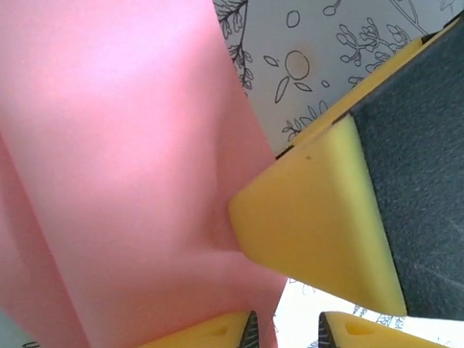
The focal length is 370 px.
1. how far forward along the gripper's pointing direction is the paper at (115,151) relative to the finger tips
0.9 centimeters.
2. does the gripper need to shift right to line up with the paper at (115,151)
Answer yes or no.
No.
